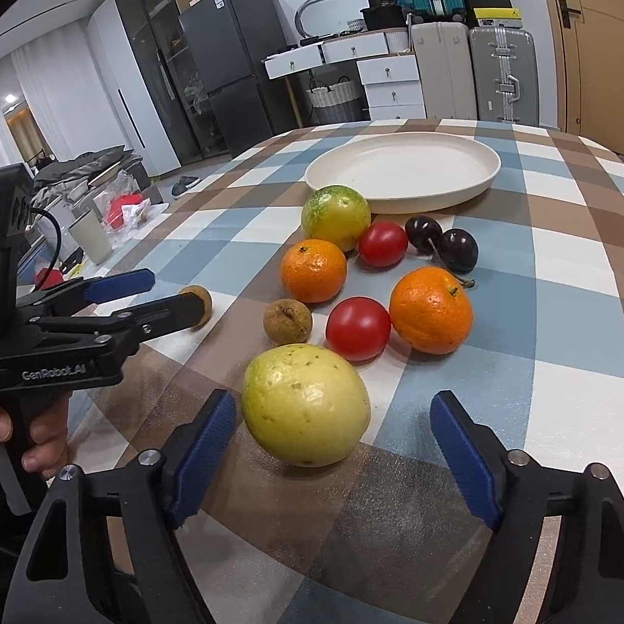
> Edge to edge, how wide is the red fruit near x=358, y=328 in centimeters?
3.4 cm
